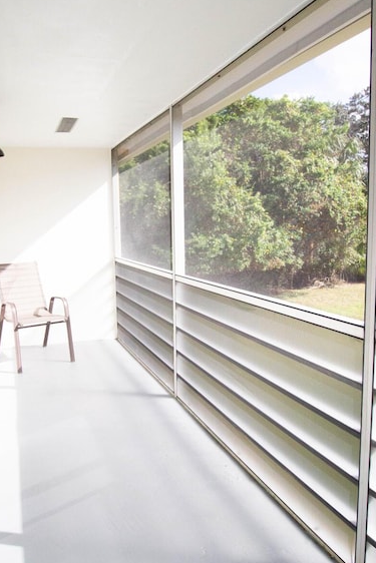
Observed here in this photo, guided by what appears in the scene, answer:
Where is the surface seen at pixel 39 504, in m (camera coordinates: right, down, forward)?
(-0.76, 1.14, 2.35)

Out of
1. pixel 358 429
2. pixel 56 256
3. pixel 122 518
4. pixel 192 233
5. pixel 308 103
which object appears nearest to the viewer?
pixel 358 429

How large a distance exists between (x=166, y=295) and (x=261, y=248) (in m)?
1.09

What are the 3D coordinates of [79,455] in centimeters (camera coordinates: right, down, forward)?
(-68, 108, 288)

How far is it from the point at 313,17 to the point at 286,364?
5.20 feet

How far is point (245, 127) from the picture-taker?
3524mm

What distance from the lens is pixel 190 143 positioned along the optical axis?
3968mm

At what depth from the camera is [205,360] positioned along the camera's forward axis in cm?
337

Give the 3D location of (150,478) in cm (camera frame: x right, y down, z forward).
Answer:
(-22, 111, 266)

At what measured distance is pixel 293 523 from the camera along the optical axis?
7.58ft

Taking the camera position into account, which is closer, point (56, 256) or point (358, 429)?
point (358, 429)

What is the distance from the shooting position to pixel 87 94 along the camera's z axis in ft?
10.6

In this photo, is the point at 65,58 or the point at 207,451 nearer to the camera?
the point at 65,58

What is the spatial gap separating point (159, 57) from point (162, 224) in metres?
1.84

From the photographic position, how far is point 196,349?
3.52 meters

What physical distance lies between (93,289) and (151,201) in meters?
1.60

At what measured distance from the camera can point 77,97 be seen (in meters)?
3.29

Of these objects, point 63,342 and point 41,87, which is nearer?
point 41,87

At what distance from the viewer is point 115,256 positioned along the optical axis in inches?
224

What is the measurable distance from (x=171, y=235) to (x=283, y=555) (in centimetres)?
234

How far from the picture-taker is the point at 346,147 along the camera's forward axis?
2368mm

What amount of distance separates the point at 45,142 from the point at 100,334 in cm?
232

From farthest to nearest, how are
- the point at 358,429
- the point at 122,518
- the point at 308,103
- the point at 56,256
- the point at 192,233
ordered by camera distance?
1. the point at 56,256
2. the point at 192,233
3. the point at 308,103
4. the point at 122,518
5. the point at 358,429
